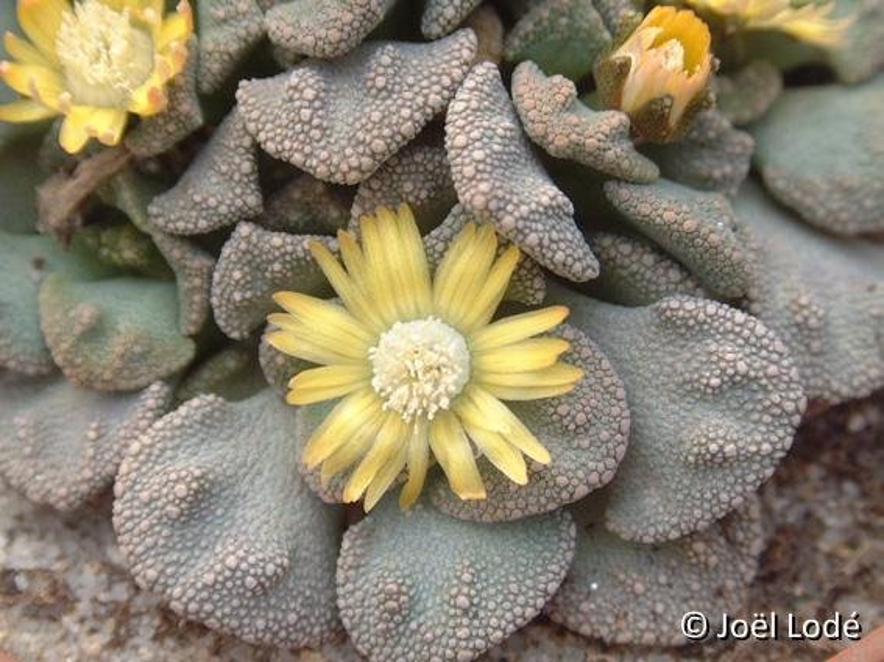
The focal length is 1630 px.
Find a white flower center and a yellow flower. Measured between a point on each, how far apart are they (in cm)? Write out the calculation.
White flower center: pixel (420, 368), depth ~ 10.4 cm
Yellow flower: pixel (418, 362), depth ~ 10.4 cm
Gap across the image ~ 0.0 cm
Depth gap = 10.4 - 10.4 = 0.0 cm
Straight-line distance = sqrt(gap across the image**2 + depth gap**2) = sqrt(0.0**2 + 0.0**2) = 0.0 cm
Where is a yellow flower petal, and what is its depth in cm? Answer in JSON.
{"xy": [415, 260], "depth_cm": 10.5}
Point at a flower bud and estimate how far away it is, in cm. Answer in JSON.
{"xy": [660, 73], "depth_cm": 10.6}
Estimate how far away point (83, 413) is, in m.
0.115
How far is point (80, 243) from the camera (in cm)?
11.9
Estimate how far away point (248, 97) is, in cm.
10.8
